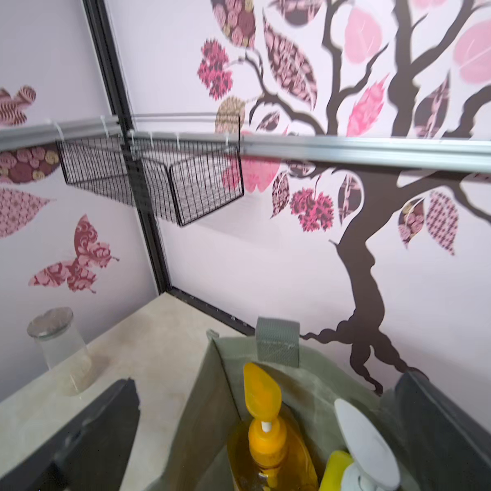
- Tell me how far the end effector's fingertips are from the yellow pump bottle located at [266, 447]. [meters] Digits only.
= 0.188
